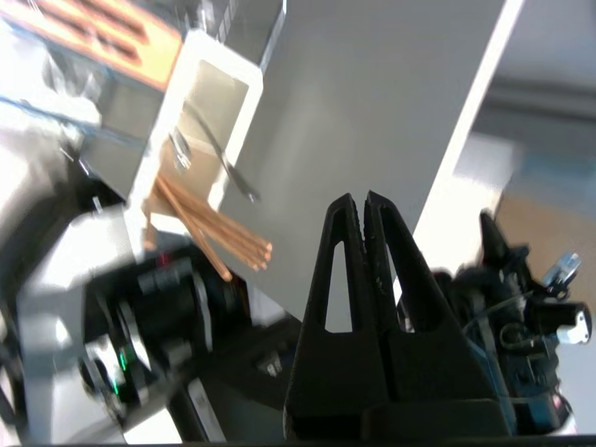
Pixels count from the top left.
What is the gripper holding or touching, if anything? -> It doesn't appear to be holding anything.
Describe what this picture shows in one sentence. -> A robot's black gripper points over a grey surface, with a white tray holding brown wooden sticks and metal utensils on the left and blurry robot equipment with cables around it.
Work out how far pixel <208, 172> is from the camera's viewpoint. -> 416 mm
Please report the distance between the lens and the point at <212, 233>. -> 371 mm
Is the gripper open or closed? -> Closed, or very nearly so.
Is it more than 1200 mm from the camera to pixel <49, 372>? -> no
